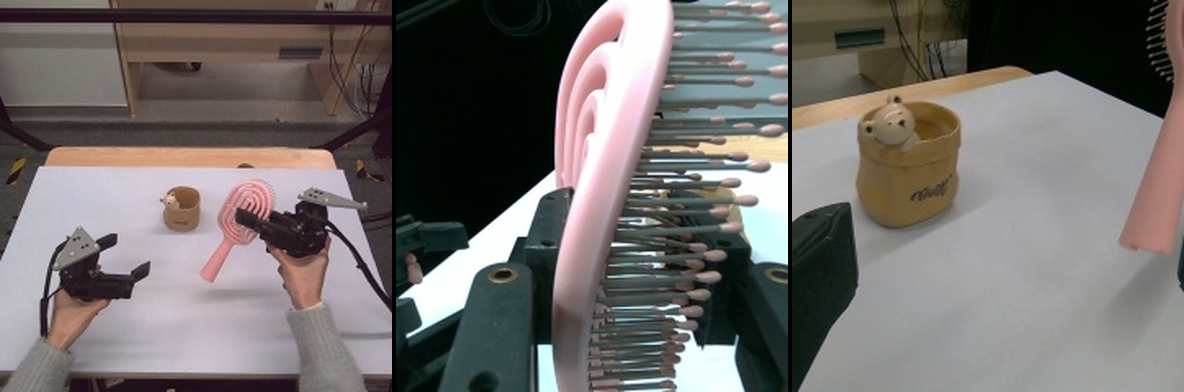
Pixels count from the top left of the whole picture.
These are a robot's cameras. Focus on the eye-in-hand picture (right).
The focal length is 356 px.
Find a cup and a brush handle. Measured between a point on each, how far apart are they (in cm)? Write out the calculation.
Cup: at (911, 172), depth ≈ 25.8 cm
Brush handle: at (1161, 187), depth ≈ 20.4 cm
Gap in the image plane ≈ 15.5 cm
Depth gap = 25.8 - 20.4 = 5.4 cm
Straight-line distance = √(gap in the image plane² + depth gap²) = √(15.5² + 5.4²) = 16.4 cm
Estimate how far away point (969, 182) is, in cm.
35.1
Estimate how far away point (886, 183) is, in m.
0.263
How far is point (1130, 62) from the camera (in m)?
0.865
